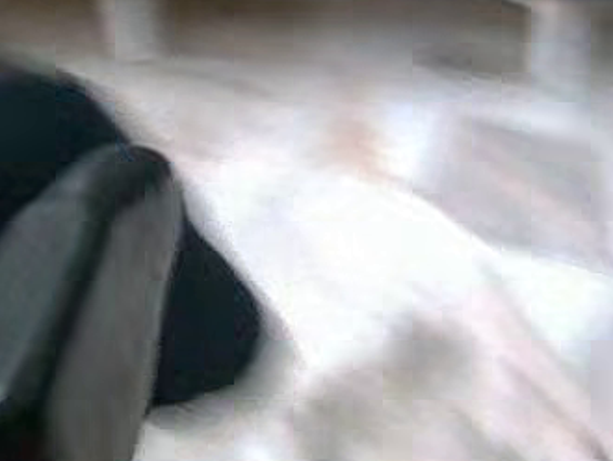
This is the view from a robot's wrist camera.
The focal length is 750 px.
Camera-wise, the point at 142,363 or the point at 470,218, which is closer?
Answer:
the point at 142,363
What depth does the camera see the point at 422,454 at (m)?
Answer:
about 0.782 meters
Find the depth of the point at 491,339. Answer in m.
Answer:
about 0.863 meters
